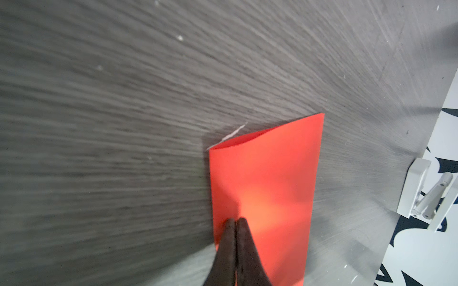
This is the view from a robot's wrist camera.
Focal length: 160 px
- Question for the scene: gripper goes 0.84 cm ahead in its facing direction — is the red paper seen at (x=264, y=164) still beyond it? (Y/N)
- Y
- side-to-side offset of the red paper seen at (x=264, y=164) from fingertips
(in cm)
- 2.0 cm right
